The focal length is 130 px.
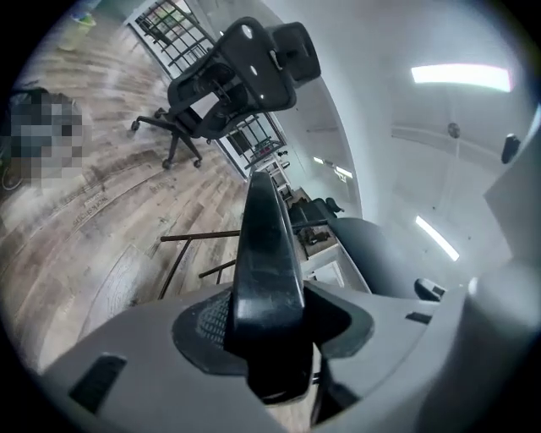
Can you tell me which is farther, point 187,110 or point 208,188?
point 208,188

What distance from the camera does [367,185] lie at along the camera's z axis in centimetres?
270.6

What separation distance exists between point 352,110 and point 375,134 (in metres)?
0.758

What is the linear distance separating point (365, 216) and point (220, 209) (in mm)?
3783

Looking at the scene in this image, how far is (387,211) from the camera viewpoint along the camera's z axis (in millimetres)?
3200

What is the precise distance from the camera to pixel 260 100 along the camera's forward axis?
1.852ft

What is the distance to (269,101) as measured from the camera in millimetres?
569

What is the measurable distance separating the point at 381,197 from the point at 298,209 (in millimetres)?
3188

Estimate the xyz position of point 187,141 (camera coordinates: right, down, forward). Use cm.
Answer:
(-72.9, -65.8, 88.2)

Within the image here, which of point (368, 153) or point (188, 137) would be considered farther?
point (368, 153)

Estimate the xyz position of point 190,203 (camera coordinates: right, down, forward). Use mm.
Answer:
(-585, -108, 824)

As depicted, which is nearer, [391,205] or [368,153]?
[368,153]

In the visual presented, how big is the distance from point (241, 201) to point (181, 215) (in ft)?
3.343

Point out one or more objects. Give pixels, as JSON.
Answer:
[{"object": "seat", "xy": [372, 249]}]

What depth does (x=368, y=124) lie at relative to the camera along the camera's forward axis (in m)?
1.914

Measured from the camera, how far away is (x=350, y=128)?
198.4cm

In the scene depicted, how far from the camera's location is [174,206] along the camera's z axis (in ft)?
2.227

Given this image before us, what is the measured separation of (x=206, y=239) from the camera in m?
0.814
